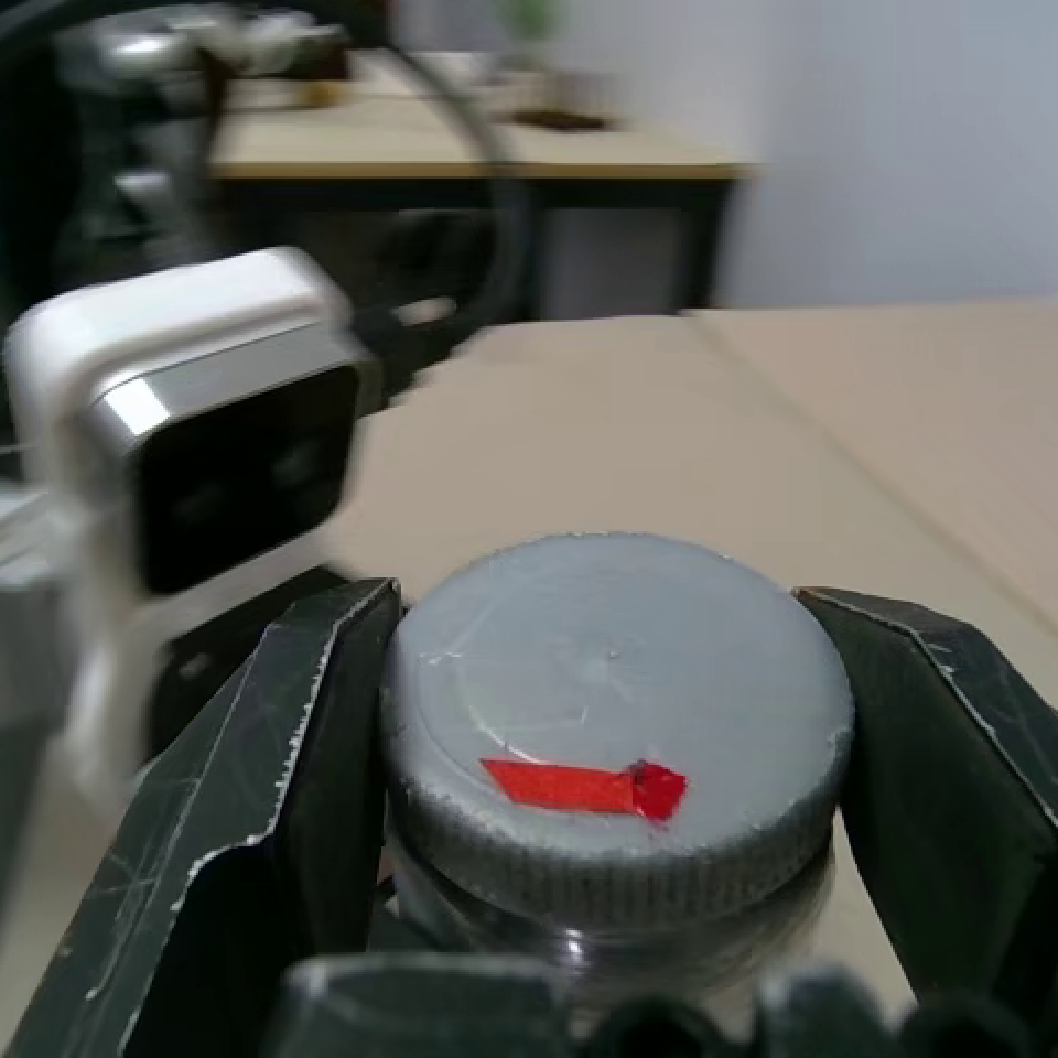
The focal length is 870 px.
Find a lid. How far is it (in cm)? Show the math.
Position in the image: (616, 717)
Edge pixels: (384, 730), (851, 730)
Size in pixels = 851 - 384 = 467 px
Physical size: about 4.3 cm
Distance from the camera = focal length * physical size / size in pixels = 870 * 4.3 / 467 = 8.0 cm
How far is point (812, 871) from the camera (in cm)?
7.8
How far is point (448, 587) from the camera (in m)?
0.10
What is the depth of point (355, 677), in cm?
8.0
